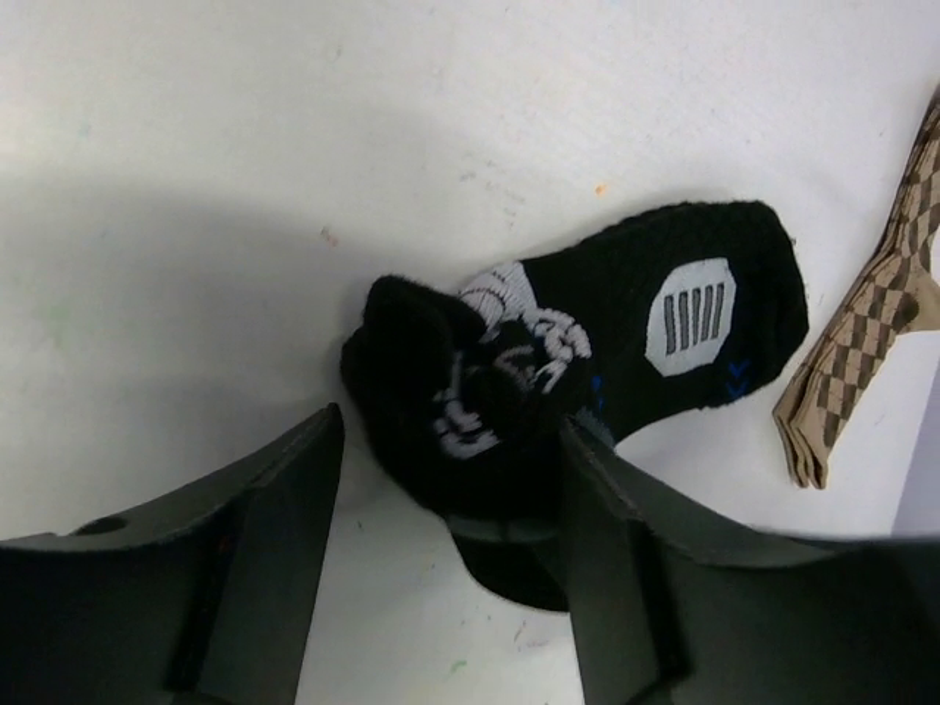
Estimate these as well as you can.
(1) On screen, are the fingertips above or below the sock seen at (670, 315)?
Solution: Below.
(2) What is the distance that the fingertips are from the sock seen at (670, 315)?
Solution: 0.111 m.
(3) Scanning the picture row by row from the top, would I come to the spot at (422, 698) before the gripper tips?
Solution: No.
